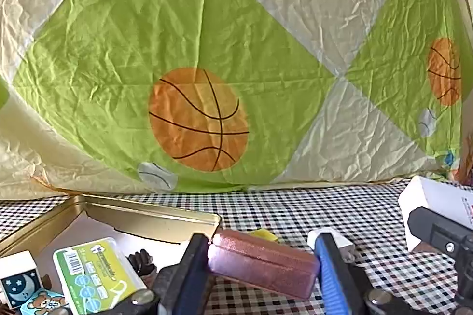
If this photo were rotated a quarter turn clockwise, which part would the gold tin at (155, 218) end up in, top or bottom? top
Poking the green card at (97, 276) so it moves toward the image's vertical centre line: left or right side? left
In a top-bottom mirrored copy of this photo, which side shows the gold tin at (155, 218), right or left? left
